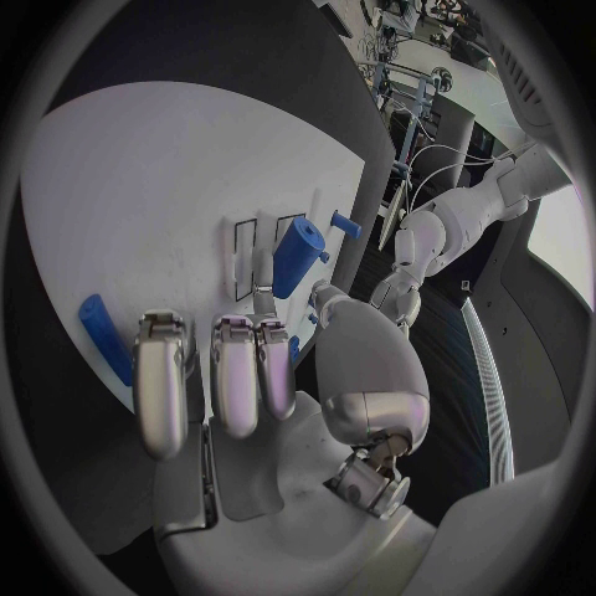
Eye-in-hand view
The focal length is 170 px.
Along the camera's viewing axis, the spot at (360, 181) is 11.4 inches out.
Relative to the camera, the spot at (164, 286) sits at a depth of 3.4 inches.
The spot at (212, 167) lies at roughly 3.2 inches from the camera.
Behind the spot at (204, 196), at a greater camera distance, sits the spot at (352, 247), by 13.8 inches.
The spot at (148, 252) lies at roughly 2.7 inches from the camera.
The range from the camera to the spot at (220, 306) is 5.3 inches.
